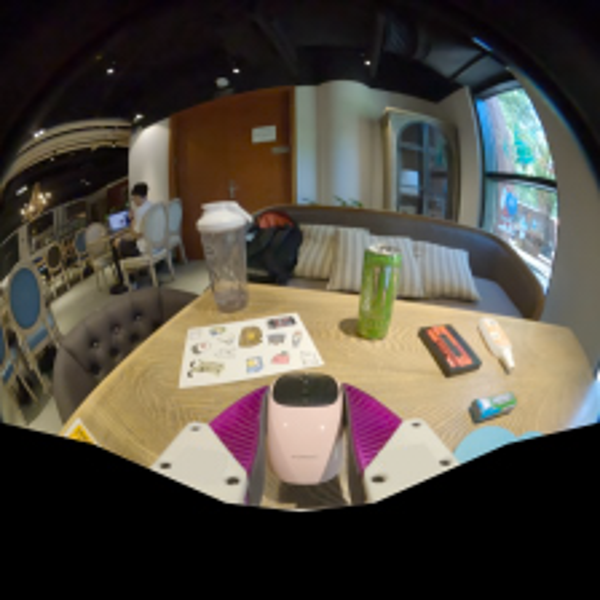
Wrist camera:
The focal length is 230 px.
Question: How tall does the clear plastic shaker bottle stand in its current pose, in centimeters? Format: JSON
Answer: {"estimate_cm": 20.7}

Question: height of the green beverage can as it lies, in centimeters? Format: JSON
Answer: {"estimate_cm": 14.9}

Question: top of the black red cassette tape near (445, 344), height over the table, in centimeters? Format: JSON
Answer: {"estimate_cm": 1.5}

